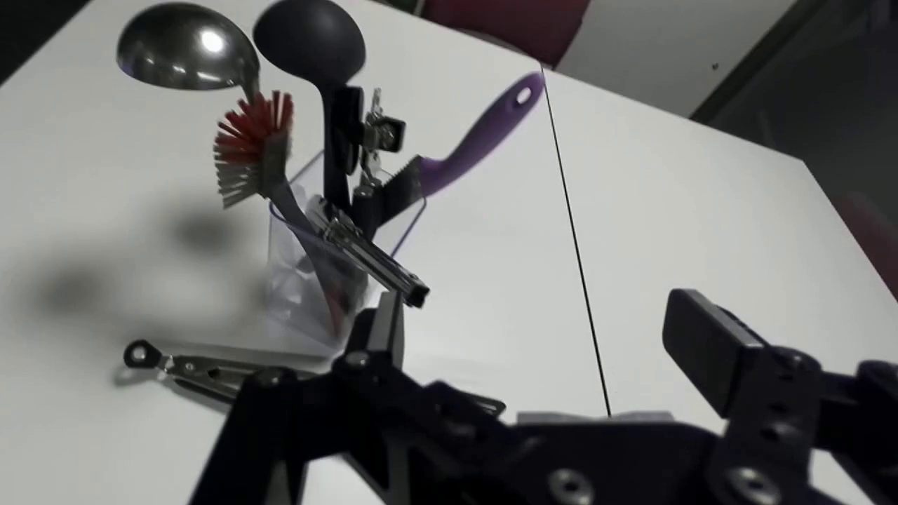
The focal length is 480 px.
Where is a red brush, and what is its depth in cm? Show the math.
Pixel: (250, 148)
Edges: (245, 198), (257, 93)
Apparent size = √((257 - 245)² + (198 - 93)²) = 106 px
Real size ≈ 7.3 cm
Distance from the camera = focal length · real size / apparent size = 480 · 7.3 / 106 = 33.1 cm
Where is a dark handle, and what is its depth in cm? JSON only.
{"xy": [142, 355], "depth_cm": 41.5}
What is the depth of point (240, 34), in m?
0.360
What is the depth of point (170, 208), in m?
0.528
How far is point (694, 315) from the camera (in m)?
0.142
